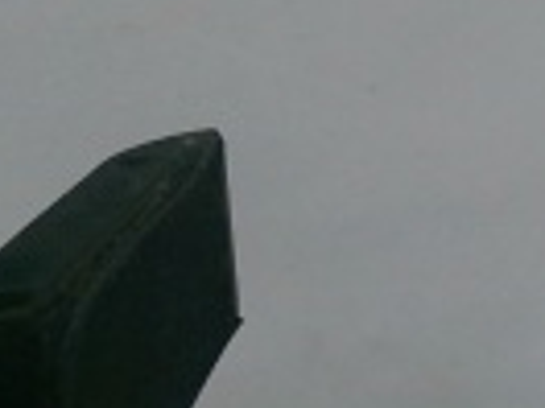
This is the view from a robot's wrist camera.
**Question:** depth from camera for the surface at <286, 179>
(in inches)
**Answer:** 8.9 in

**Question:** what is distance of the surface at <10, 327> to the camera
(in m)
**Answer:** 0.068 m

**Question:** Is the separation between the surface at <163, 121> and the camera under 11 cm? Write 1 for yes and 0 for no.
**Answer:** 0

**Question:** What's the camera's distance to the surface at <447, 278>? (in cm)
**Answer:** 19.9 cm

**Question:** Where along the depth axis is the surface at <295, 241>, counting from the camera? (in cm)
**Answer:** 21.4 cm

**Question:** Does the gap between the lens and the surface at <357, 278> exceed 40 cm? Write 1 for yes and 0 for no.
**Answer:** 0

